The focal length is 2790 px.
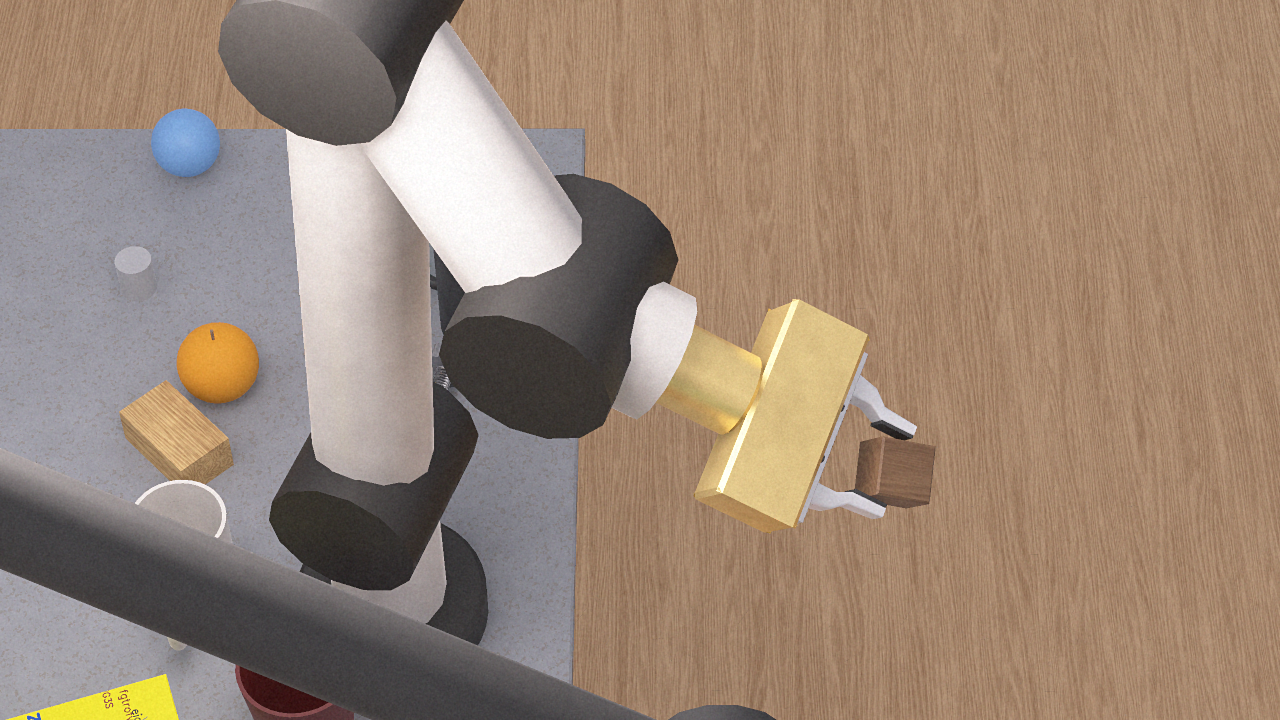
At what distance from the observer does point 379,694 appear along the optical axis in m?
1.318

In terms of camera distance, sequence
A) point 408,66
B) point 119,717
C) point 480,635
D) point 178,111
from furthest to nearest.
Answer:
point 178,111
point 480,635
point 119,717
point 408,66

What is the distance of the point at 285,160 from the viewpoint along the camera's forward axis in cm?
234.4

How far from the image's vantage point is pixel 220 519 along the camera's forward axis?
6.621 feet

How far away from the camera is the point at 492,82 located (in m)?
3.515

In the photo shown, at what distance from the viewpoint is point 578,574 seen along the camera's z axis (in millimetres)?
3044

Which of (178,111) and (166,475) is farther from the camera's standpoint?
(178,111)

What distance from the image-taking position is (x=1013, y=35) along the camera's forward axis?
11.690ft

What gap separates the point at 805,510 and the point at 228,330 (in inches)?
25.52

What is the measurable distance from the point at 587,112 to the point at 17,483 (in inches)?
88.01

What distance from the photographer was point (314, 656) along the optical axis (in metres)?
1.310

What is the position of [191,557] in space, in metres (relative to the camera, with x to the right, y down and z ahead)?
(-0.210, 0.092, 1.302)

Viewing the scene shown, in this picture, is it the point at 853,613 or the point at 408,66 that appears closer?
the point at 408,66

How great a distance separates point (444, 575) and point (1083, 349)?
1.396m

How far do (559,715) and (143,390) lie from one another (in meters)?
0.937

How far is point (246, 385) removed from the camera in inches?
84.99

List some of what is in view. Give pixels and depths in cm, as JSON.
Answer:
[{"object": "block", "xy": [895, 471], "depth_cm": 169.0}, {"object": "ball", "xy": [185, 142], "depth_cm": 229.1}]

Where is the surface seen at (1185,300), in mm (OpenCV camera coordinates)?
(643, -70, 3284)
